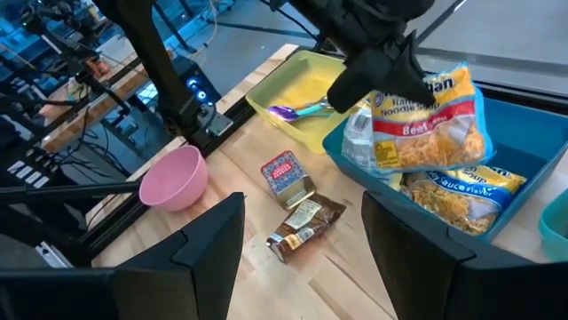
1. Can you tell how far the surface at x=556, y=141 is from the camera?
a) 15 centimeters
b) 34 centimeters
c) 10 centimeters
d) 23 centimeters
b)
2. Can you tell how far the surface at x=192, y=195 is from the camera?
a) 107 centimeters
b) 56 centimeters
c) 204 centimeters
b)
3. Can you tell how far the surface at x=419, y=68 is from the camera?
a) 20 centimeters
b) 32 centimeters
b)
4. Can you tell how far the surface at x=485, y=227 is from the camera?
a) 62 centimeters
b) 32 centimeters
b)
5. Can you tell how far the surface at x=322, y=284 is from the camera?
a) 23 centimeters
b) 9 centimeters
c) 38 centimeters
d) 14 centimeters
c)
